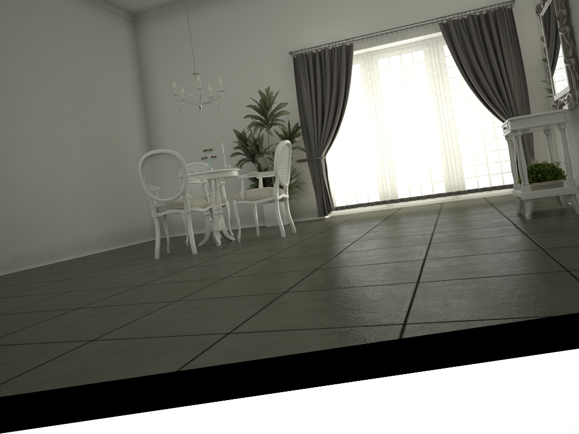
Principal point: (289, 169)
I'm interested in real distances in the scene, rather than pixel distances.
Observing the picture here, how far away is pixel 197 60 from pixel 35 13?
261 centimetres

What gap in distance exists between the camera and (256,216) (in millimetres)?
6011

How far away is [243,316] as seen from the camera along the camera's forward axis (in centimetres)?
200

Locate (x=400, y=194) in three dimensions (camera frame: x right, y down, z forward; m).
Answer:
(1.67, 0.37, 7.50)

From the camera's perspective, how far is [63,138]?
22.7ft

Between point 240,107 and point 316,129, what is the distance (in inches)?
57.9

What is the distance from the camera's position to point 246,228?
8.01 meters

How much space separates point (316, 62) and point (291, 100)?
76 centimetres

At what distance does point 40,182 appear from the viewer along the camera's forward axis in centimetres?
641

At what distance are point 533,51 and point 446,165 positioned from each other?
76.9 inches

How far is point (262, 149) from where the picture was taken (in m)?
7.44

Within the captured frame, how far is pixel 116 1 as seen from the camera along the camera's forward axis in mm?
8265

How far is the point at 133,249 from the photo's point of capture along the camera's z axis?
6.86 m

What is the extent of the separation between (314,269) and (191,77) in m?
6.37

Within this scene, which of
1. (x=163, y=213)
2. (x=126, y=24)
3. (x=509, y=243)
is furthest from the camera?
(x=126, y=24)

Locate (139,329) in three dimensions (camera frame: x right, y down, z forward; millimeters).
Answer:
(-606, 646, 2015)

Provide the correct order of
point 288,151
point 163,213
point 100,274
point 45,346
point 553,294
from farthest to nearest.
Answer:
1. point 288,151
2. point 163,213
3. point 100,274
4. point 45,346
5. point 553,294

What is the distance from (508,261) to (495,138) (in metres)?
5.11

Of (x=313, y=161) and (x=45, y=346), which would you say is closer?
(x=45, y=346)

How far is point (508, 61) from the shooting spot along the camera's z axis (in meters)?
6.83

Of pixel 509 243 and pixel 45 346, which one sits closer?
pixel 45 346

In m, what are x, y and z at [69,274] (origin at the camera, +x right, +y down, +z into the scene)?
(-2.06, 0.98, 4.67)

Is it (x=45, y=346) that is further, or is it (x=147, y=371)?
(x=45, y=346)
